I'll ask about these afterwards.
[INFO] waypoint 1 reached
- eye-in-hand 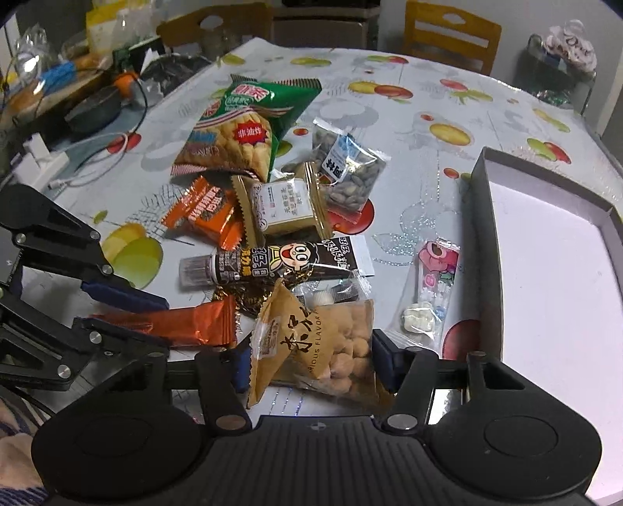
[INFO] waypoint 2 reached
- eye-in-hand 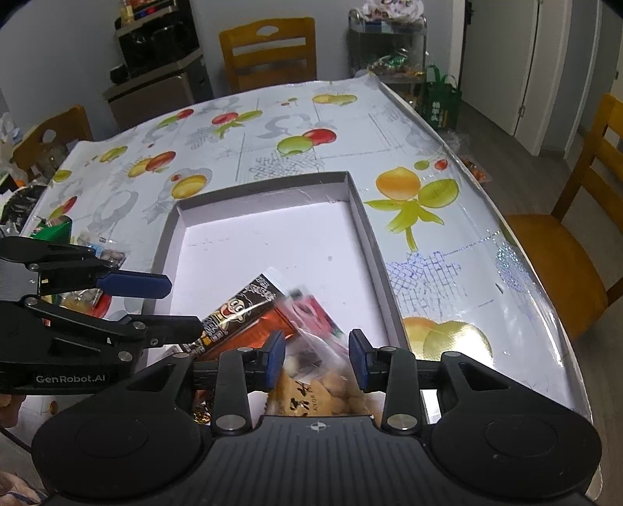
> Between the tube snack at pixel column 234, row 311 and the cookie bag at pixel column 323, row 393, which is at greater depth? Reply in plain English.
The tube snack sits farther back.
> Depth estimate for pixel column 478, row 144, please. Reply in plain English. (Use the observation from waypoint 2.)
Somewhere near 173.1cm.
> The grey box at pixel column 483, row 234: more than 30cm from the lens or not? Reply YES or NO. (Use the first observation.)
NO
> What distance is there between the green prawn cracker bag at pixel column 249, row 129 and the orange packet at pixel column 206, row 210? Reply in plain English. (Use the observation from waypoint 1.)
Just about 7.5cm.
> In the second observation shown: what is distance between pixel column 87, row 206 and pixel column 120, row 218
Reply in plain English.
That's roughly 13.5cm.
